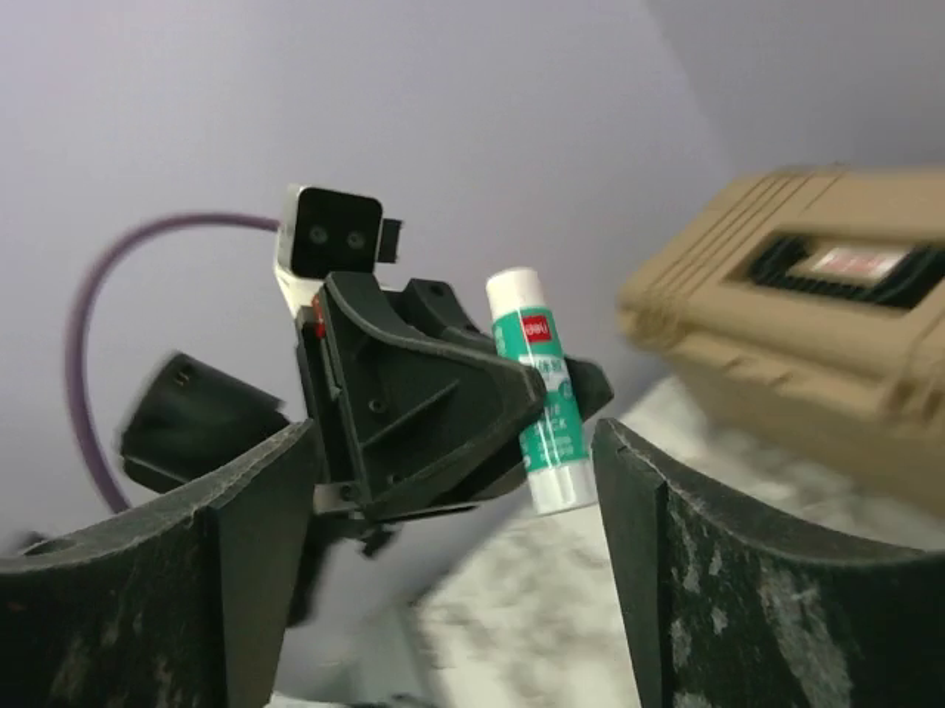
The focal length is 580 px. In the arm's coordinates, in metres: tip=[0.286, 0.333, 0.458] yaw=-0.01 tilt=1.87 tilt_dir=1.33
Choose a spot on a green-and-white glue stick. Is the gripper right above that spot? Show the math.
Green-and-white glue stick: pixel (555, 453)
Going straight down, the gripper lands at: (528, 511)
Offset right in the picture ≈ 0.015 m
Offset up in the picture ≈ 0.006 m
Picture right, in the arm's axes = (cos(yaw), sin(yaw)) = (cos(-0.01), sin(-0.01)) = (1.000, -0.010)
Picture up, in the arm's axes = (-sin(yaw), cos(yaw)) = (0.010, 1.000)
Move = offset right × picture right + offset up × picture up = 0.015 × (1.000, -0.010) + 0.006 × (0.010, 1.000) = (0.015, 0.006) m
New position = tip + move = (0.286, 0.333) + (0.015, 0.006) = (0.301, 0.339) m
Length of the move = √(0.015² + 0.006²) = 0.016 m
Lined up (within 0.02 m)? 0.016 < 0.02, so yes
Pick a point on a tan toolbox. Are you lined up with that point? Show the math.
Tan toolbox: pixel (792, 309)
Going straight down, the gripper lands at: (528, 511)
Offset right in the picture ≈ 0.143 m
Offset up in the picture ≈ 0.279 m
Picture right, in the arm's axes = (cos(yaw), sin(yaw)) = (cos(-0.01), sin(-0.01)) = (1.000, -0.010)
Picture up, in the arm's axes = (-sin(yaw), cos(yaw)) = (0.010, 1.000)
Move = offset right × picture right + offset up × picture up = 0.143 × (1.000, -0.010) + 0.279 × (0.010, 1.000) = (0.146, 0.278) m
New position = tip + move = (0.286, 0.333) + (0.146, 0.278) = (0.432, 0.611) m
Length of the move = √(0.146² + 0.278²) = 0.314 m
Lined up (within 0.02 m)? 0.314 ≥ 0.02, so no
